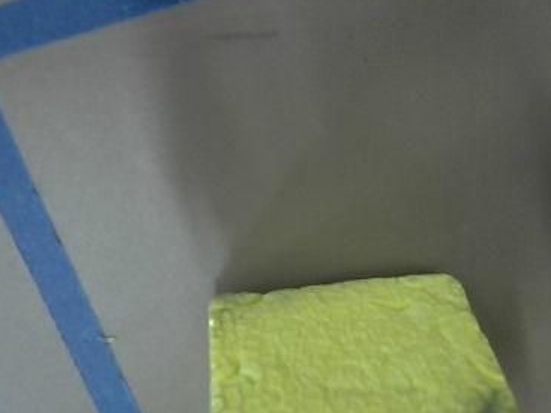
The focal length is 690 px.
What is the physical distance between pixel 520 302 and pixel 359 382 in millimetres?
62

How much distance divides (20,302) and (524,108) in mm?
129

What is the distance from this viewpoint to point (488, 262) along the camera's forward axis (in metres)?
0.174

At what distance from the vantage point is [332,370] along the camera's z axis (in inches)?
5.66

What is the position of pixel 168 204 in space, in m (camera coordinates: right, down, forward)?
(-0.025, 0.000, 0.163)

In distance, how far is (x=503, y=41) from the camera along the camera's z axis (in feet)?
0.493

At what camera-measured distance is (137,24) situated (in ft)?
0.478

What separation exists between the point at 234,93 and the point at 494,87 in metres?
0.058

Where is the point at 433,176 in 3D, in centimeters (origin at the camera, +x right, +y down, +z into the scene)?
(3.7, -0.7, 16.3)

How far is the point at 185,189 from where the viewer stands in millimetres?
162

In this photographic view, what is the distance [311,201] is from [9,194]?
6.9 cm

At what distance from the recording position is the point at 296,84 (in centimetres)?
15.2

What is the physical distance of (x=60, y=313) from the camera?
0.571 feet

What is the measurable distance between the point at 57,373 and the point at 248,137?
81mm

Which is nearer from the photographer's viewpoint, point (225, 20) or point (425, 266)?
point (225, 20)

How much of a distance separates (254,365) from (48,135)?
0.221ft

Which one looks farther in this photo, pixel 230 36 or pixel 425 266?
pixel 425 266

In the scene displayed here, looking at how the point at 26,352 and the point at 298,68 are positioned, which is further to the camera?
the point at 26,352

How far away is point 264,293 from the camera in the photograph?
0.170 m

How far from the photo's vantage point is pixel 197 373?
184 millimetres

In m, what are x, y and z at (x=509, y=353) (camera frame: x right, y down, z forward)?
(0.063, 0.040, 0.186)
